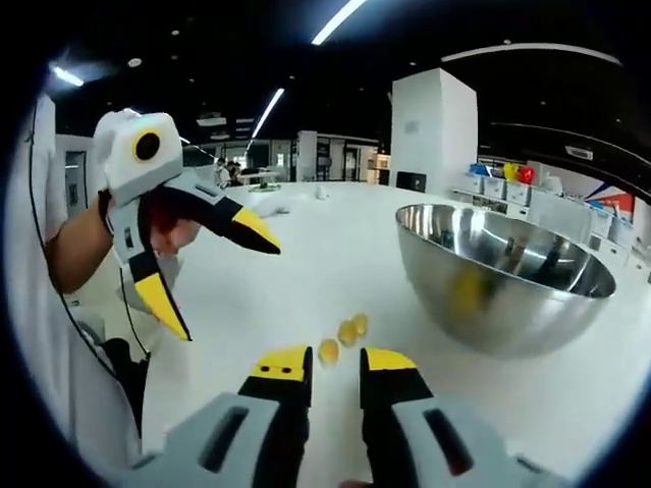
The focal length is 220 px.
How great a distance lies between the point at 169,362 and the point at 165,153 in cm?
15.8

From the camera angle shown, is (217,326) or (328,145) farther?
(328,145)

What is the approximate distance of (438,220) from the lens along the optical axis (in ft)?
0.60

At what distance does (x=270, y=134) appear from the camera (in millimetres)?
5789

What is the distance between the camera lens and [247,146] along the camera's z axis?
5.78m

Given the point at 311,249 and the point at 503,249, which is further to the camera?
the point at 311,249

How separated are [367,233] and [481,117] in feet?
16.57

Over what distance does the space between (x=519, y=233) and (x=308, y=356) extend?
0.734 feet

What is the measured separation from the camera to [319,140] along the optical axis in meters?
5.58

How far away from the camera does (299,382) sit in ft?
0.23

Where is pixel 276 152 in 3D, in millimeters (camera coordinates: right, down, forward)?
(-1478, -2729, 5910)

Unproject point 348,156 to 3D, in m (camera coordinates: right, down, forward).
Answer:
(0.651, -2.502, 5.770)

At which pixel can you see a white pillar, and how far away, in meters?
[434, 131], 2.252 meters

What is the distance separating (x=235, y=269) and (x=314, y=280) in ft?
0.34

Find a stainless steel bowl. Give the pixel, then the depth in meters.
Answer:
[500, 274], 0.060 meters

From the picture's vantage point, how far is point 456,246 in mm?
175

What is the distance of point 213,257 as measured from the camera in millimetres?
285

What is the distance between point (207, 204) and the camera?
152 millimetres

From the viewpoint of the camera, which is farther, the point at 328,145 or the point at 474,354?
the point at 328,145
